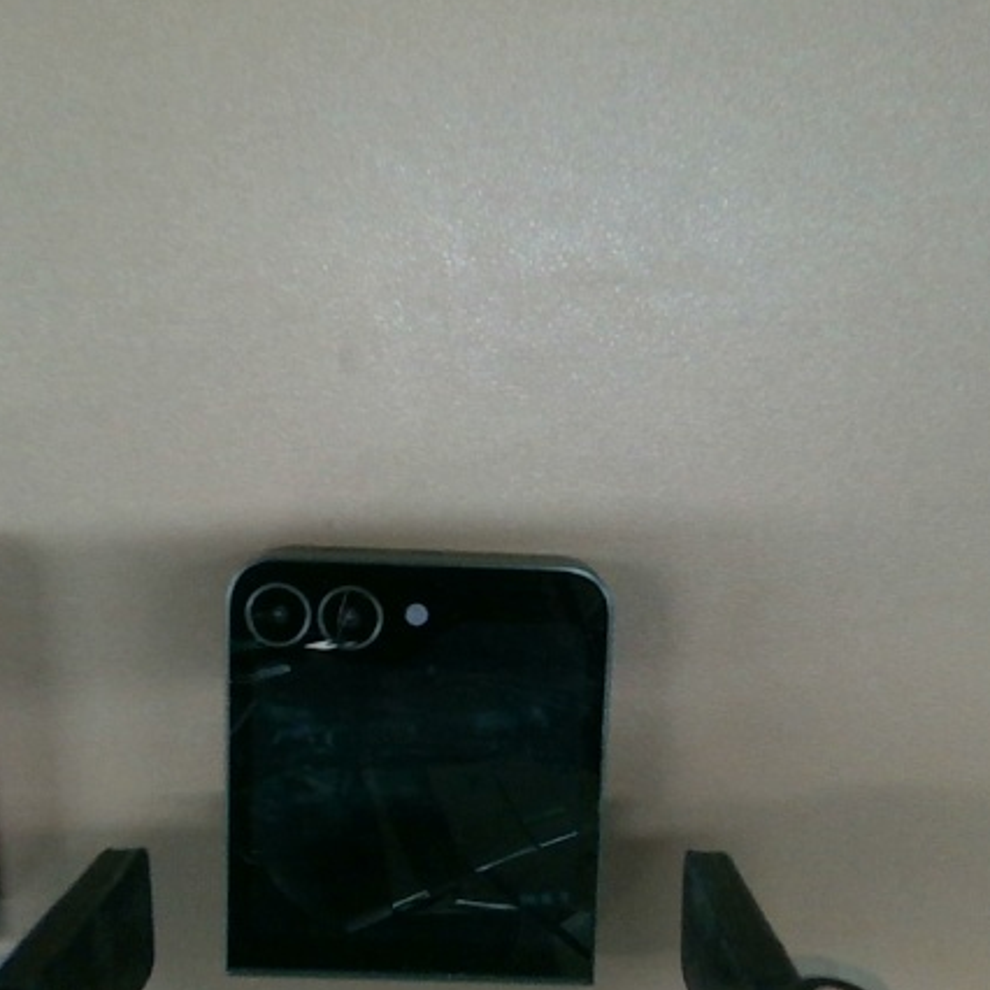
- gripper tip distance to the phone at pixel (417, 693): 33 mm
